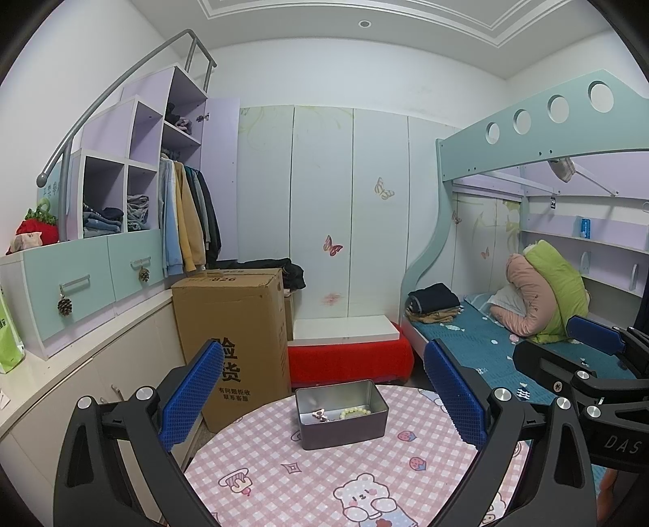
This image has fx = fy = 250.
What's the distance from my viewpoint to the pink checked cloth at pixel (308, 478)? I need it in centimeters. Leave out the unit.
28
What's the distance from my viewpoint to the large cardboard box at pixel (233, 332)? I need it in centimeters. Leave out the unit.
95
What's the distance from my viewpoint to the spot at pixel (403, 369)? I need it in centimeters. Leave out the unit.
147
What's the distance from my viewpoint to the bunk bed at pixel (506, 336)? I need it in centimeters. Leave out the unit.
118
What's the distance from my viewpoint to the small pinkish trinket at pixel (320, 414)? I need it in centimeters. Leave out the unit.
43
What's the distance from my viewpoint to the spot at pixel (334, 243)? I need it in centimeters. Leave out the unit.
166
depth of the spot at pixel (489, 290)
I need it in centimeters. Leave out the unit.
179
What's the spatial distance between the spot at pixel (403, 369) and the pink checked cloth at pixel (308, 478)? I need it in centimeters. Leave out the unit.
134
